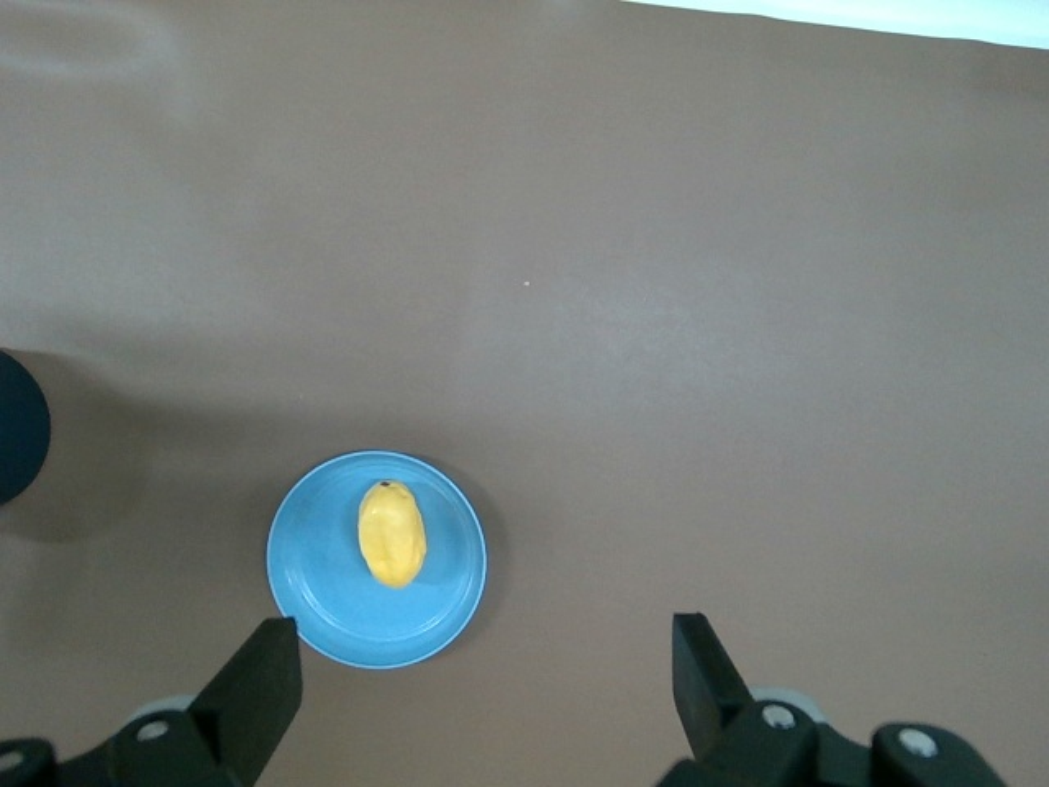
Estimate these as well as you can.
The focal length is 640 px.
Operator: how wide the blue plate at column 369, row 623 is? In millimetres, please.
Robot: I'd estimate 196 mm.
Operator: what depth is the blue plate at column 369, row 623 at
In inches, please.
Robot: It's roughly 22.8 in from the lens.
